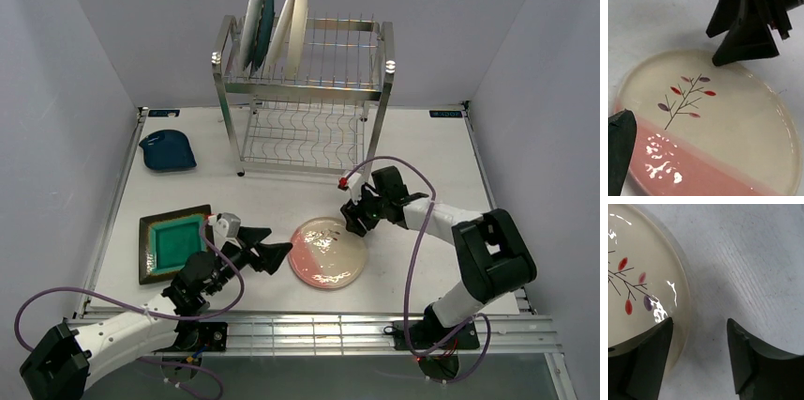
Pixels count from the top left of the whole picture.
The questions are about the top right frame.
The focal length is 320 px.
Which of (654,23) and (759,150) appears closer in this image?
(759,150)

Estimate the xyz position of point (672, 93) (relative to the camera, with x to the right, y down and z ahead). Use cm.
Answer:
(-3.6, -0.6, 35.1)

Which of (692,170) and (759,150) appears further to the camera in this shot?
(759,150)

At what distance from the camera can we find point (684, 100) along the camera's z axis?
1.155ft

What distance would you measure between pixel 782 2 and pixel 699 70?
12.9cm

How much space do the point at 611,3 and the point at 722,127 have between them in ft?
0.67

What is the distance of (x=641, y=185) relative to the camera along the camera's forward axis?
271 millimetres

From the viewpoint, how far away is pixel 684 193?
0.935 ft

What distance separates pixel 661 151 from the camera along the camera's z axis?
30.2 cm

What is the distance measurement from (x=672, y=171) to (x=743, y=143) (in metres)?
0.09

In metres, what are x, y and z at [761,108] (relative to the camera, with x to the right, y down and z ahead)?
(0.070, 0.013, 0.394)

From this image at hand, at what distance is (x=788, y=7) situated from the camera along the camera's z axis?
32.9cm

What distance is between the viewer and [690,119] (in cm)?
34.1

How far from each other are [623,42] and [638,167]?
0.15m

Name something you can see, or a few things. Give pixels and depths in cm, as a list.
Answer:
- plate (710, 138): 33.4 cm

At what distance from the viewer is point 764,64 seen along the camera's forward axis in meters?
0.45

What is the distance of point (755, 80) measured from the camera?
0.42 metres

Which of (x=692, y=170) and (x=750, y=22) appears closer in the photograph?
(x=692, y=170)
